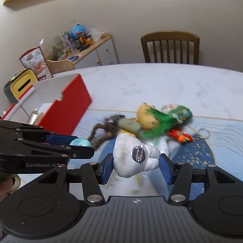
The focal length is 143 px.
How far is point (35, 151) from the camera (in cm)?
11.5
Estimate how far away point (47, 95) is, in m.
0.483
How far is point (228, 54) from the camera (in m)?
0.927
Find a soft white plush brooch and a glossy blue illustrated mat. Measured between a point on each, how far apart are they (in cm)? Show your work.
Soft white plush brooch: at (132, 157), depth: about 13.2 cm
Glossy blue illustrated mat: at (242, 140), depth: about 25.8 cm
Difference across the image: about 24.5 cm
Depth difference = 25.8 - 13.2 = 12.6 cm
Total distance = sqrt(difference across the image^2 + depth difference^2) = sqrt(24.5^2 + 12.6^2) = 27.6 cm
